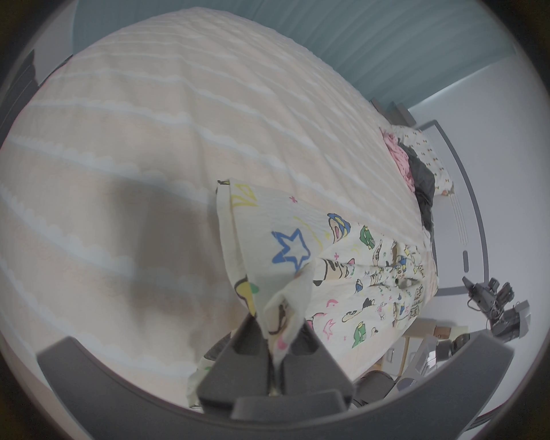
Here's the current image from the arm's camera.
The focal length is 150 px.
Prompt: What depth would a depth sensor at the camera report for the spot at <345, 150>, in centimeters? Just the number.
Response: 30.0

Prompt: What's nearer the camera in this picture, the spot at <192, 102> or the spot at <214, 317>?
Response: spot at <214, 317>

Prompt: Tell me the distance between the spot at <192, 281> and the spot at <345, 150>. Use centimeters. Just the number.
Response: 36.5

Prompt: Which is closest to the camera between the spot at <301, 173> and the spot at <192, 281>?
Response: spot at <192, 281>

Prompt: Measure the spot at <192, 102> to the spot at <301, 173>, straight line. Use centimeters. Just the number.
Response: 17.6

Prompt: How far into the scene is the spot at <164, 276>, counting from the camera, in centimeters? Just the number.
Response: 9.8

